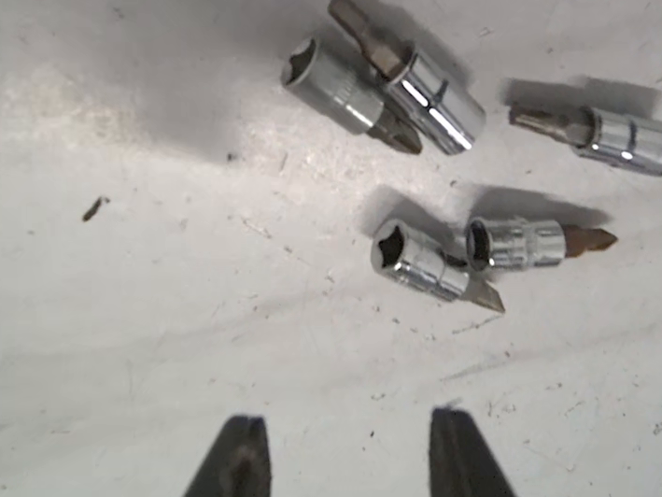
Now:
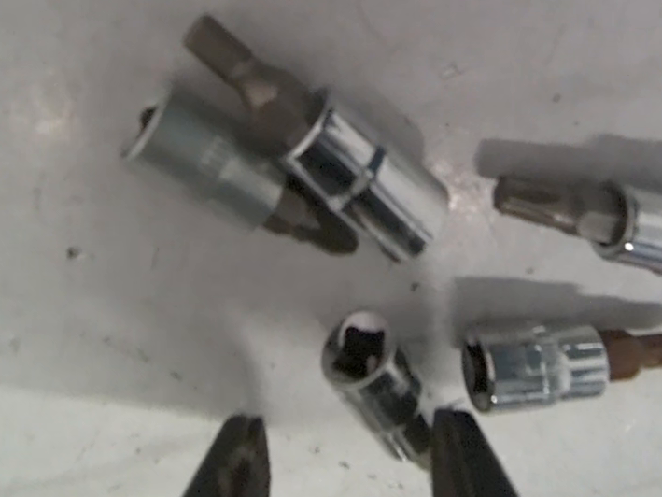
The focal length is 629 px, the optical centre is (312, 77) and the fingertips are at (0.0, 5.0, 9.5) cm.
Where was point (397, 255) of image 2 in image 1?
[449, 153]
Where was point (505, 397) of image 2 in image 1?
[499, 261]
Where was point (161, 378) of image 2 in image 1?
[278, 251]
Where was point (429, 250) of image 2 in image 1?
[468, 151]
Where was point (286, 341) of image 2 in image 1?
[365, 222]
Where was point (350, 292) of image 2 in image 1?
[411, 185]
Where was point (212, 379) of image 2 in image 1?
[312, 252]
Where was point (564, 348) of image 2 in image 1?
[538, 232]
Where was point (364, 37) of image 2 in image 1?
[432, 9]
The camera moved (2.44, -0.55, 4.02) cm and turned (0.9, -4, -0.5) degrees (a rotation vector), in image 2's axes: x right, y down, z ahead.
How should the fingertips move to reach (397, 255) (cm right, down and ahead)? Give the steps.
In image 1: (449, 153)
Lens distortion: small
With the camera's turn undone = (449, 153) rotated by (-0.9, 4, 0.5) degrees = (495, 166)
Shift in x = 495 − 397 = 98 px
Pixels from centre = 495 − 312 = 183 px
Depth = (focal length × move right − pixels from centre × move ahead) ÷ shift = (629 × 2.44 − 183 × 4.02) ÷ 98 = (1534.76 − 735.66) ÷ 98 = 799.1 ÷ 98 = 8.2 cm
Right of the camera ≈ 1.1 cm
Down from the camera ≈ 2.1 cm
Offset = (right, down, depth) − fingertips = (1.1, 2.1, 8.2) − (0.0, 5.0, 9.5) = (1.1, -2.9, -1.3) cm
Between the fingers? no
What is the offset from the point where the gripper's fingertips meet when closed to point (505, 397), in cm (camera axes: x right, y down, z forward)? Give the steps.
In image 1: (499, 261)
Lens distortion: small
With the camera's turn undone = (499, 261) rotated by (-0.9, 4, 0.5) degrees = (547, 278)
Shift in y = 278 − 397 = -119 px
Pixels from centre = 278 − 77 = 201 px
Depth = (focal length × move down − pixels from centre × move ahead) ÷ shift = (629 × (-0.55) − 201 × 4.02) ÷ (-119) = (-345.95 − 808.02) ÷ (-119) = -1153.97 ÷ (-119) = 9.7 cm
Right of the camera ≈ 3.0 cm
Down from the camera ≈ 4.6 cm
Offset = (right, down, depth) − fingertips = (3.0, 4.6, 9.7) − (0.0, 5.0, 9.5) = (3.0, -0.4, 0.2) cm
Between the fingers? maybe
